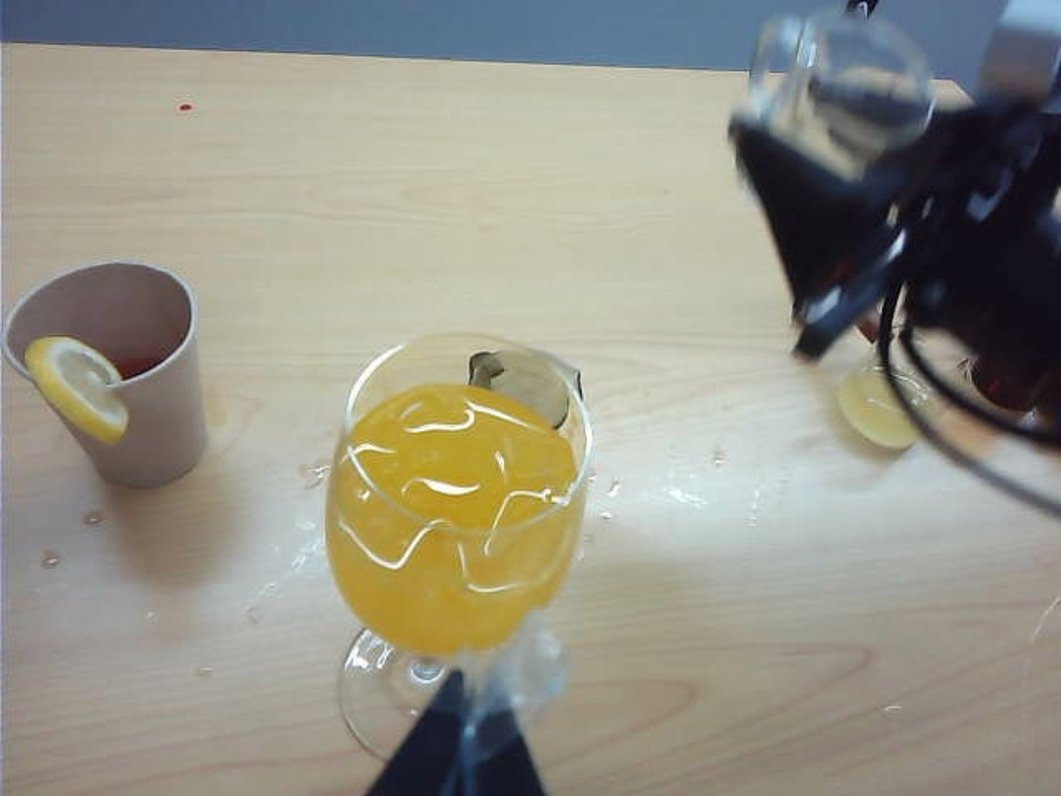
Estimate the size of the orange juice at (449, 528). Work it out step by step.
Physical size ≈ 8.0 cm
Opposite edges: (424, 654), (477, 389)
Size in the image = √((477 - 424)² + (654 - 389)²) = 270 px
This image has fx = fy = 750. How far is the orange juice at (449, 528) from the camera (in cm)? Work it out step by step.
Depth = focal length × physical size / size in the image = 750 × 8.0 / 270 = 22.2 cm
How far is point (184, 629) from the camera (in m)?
0.34
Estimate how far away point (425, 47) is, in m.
0.68
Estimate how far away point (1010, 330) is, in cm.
26.9
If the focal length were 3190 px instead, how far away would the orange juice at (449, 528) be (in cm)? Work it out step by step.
Depth = focal length × physical size / size in the image = 3190 × 8.0 / 270 = 94.5 cm
